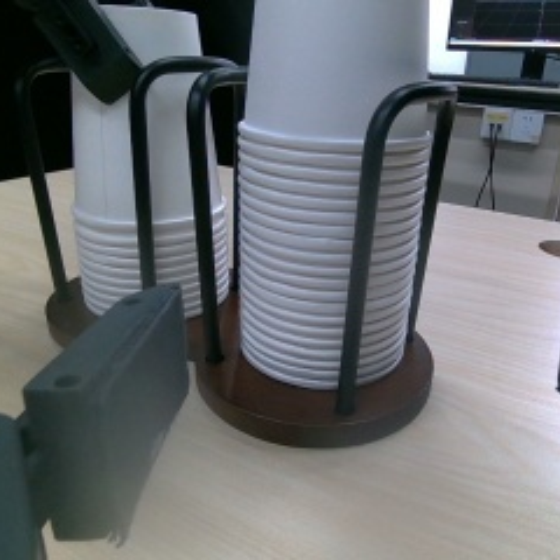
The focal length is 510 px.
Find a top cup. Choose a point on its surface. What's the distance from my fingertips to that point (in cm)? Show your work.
Where the fingertips would meet: pixel (370, 308), depth ≈ 11.2 cm
Top cup: pixel (339, 50), depth ≈ 15.9 cm
Forward = object depth - fingertip depth = 15.9 - 11.2 = 4.7 cm
Right of the fingertips ≈ -0.6 cm
Down from the fingertips ≈ -7.9 cm
Distance = sqrt(forward^2 + right^2 + down^2) = sqrt(4.7^2 + (-0.6)^2 + (-7.9)^2) = 9.2 cm
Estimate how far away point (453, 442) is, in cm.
19.8
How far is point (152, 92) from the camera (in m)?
0.212
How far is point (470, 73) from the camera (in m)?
2.063
